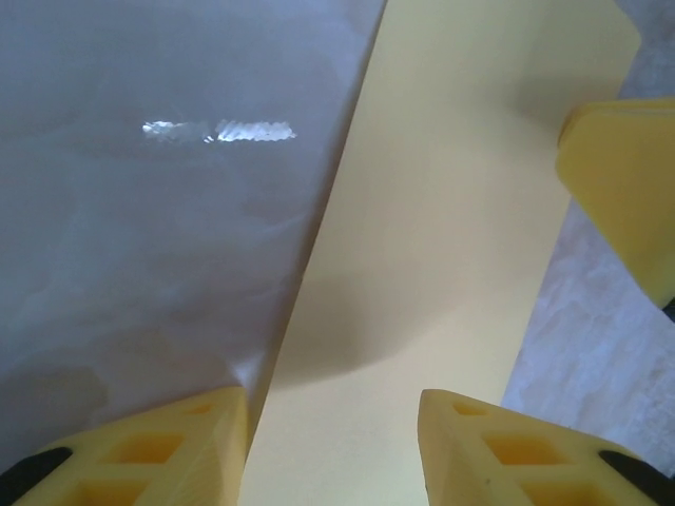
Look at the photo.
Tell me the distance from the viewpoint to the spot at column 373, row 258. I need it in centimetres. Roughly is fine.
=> 10 cm
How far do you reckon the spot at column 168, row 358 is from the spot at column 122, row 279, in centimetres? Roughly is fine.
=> 2 cm
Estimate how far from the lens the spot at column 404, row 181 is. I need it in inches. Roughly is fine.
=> 4 in
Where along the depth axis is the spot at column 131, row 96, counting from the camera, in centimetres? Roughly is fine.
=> 6 cm
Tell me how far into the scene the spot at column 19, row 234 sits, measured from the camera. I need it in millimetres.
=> 60 mm
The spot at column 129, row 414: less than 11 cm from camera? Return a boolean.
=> true
